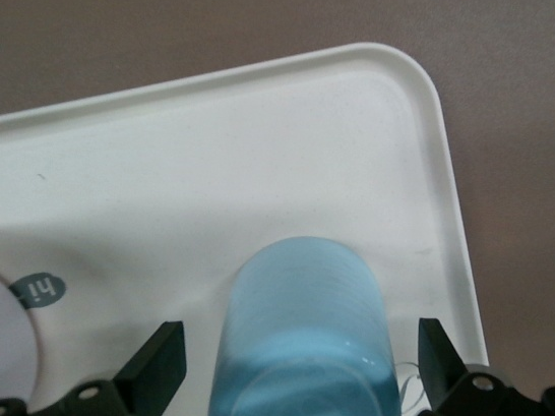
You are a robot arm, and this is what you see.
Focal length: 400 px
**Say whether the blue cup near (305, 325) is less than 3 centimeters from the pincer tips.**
No

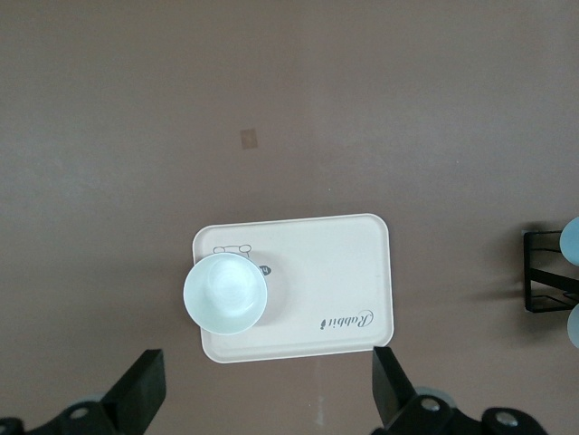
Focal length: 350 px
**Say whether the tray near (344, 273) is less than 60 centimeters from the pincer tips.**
Yes

